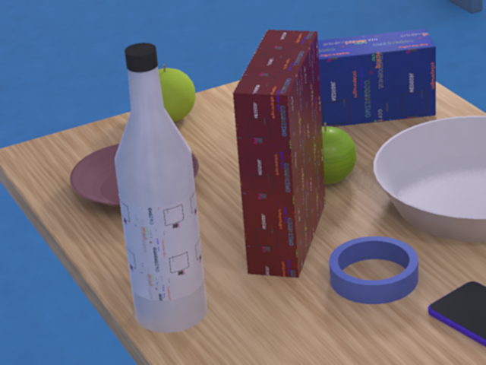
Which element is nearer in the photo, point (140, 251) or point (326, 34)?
point (140, 251)

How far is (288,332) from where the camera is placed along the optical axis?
4.554 feet

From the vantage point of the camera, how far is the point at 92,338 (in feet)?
8.904

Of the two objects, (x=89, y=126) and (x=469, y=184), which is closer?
(x=469, y=184)

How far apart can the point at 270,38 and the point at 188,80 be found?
12.69 inches

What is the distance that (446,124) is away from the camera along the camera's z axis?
1668mm

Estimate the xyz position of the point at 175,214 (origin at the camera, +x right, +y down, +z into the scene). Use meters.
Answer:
(-0.066, 0.032, 1.338)

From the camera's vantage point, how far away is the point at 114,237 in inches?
61.83

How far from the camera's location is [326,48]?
1.744 m

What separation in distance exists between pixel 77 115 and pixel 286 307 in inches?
87.45

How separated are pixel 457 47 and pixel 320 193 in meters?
2.290

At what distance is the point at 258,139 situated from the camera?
1.396 m

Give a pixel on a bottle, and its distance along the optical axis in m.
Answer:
[159,205], 1.327 m

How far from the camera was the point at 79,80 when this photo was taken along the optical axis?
12.334 feet

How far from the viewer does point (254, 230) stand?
4.770 feet

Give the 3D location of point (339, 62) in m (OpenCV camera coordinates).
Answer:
(0.121, -0.151, 1.722)
